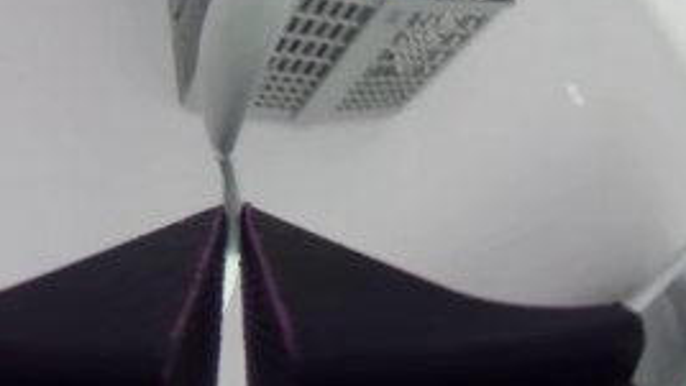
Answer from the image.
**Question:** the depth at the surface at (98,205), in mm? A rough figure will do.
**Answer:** Around 261mm.

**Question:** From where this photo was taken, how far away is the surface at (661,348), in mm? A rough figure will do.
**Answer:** Around 399mm.

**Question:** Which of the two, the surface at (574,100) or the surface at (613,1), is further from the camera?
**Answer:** The surface at (613,1).

